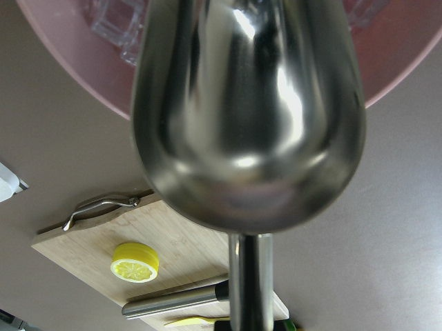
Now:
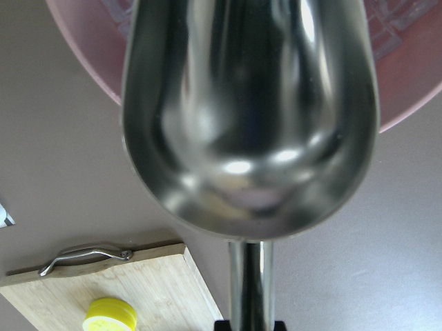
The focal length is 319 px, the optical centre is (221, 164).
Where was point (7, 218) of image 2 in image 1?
[21, 183]
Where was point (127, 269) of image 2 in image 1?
[137, 214]
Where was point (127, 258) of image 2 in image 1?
[134, 204]
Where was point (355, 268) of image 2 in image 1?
[360, 185]
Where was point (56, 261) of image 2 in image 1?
[74, 216]
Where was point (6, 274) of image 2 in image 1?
[36, 233]
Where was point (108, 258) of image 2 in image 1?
[119, 207]
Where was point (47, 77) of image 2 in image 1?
[9, 38]
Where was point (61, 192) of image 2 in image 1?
[59, 151]
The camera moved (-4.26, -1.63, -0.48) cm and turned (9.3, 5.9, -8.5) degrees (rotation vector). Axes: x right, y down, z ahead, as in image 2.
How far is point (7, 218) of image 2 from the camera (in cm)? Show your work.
Same point in image 1: (21, 183)
Lens distortion: small
Without the rotation = (21, 183) rotated by (-9.3, -5.9, 8.5) degrees = (-37, 204)
Shift in x = -37 - 7 = -44 px
Pixels from centre = -37 - 221 = -258 px
Depth = (focal length * move right - pixels from centre * move ahead) / shift = (319 * (-4.26) - (-258) * (-0.48)) / (-44) = (-1358.94 - 123.84) / (-44) = -1482.78 / (-44) = 33.7 cm
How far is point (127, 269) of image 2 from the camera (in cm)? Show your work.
Same point in image 1: (137, 214)
Lens distortion: small
Without the rotation = (137, 214) rotated by (-9.3, -5.9, 8.5) degrees = (86, 255)
Shift in x = 86 - 127 = -41 px
Pixels from centre = 86 - 221 = -135 px
Depth = (focal length * move right - pixels from centre * move ahead) / shift = (319 * (-4.26) - (-135) * (-0.48)) / (-41) = (-1358.94 - 64.8) / (-41) = -1423.74 / (-41) = 34.7 cm
